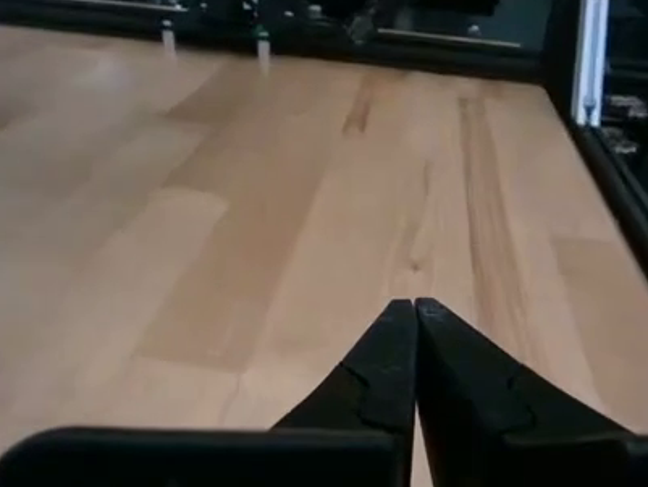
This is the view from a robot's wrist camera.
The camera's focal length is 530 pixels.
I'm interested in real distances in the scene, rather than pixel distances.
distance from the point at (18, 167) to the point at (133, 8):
38.1 cm
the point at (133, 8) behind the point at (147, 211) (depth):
33.1 cm
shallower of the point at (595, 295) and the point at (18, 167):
The point at (595, 295)
